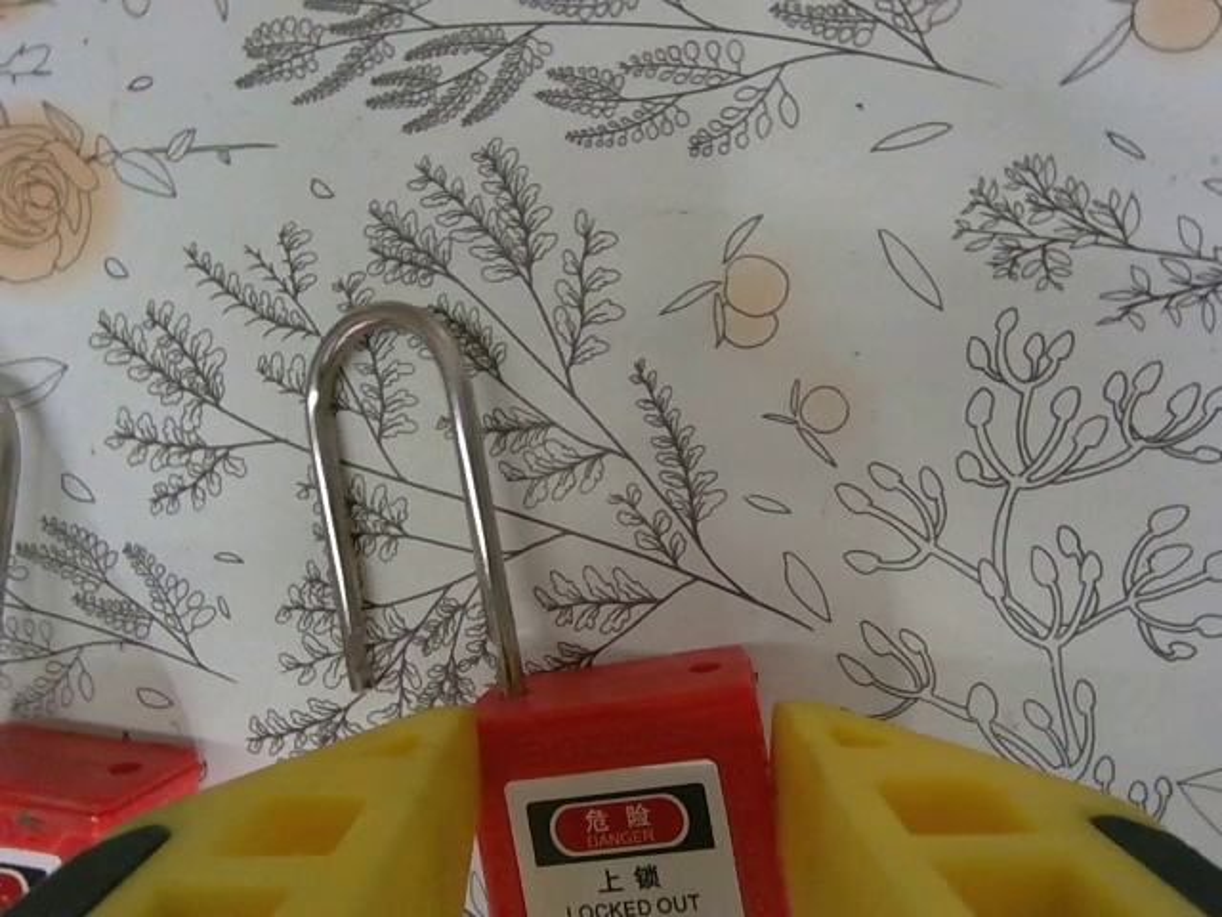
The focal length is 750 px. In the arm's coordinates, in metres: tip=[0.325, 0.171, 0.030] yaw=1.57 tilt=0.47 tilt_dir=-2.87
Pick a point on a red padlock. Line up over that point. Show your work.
Red padlock: at (625, 803)
Going straight down, the gripper lands at: (626, 742)
Offset right in the picture ≈ 0.000 m
Offset up in the picture ≈ -0.007 m
Picture right, in the arm's axes = (cos(yaw), sin(yaw)) = (cos(1.57), sin(1.57)) = (0.001, 1.000)
Picture up, in the arm's axes = (-sin(yaw), cos(yaw)) = (-1.000, 0.001)
Move = offset right × picture right + offset up × picture up = 0.000 × (0.001, 1.000) + (-0.007) × (-1.000, 0.001) = (0.007, 0.000) m
Target = tip + move = (0.325, 0.171) + (0.007, 0.000) = (0.332, 0.171) m
Length of the move = √(0.007² + 0.000²) = 0.007 m
Lined up already (within 0.02 m)? 0.007 < 0.02, so yes
